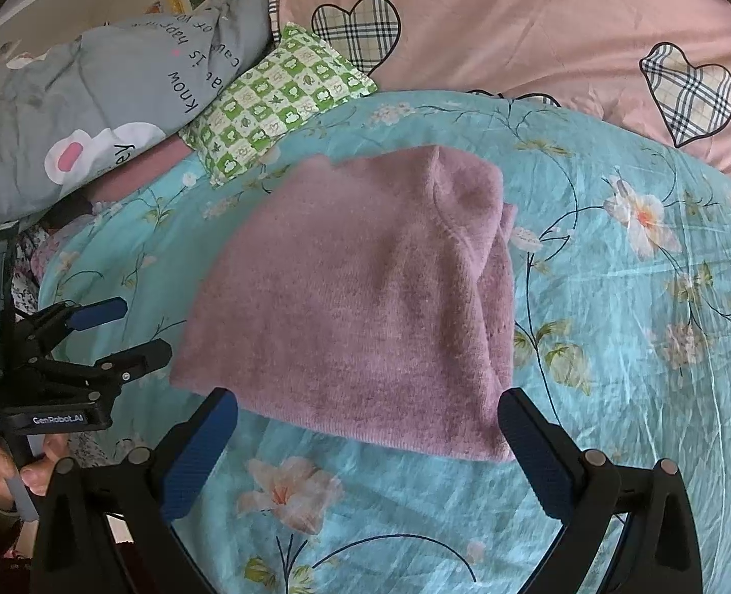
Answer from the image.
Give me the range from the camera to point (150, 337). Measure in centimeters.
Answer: 26.2
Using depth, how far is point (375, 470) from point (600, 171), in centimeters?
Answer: 38.3
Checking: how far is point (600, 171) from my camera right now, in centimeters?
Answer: 26.8
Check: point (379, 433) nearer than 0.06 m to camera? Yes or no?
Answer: No
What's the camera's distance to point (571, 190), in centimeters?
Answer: 26.6
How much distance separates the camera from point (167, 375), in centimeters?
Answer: 22.8
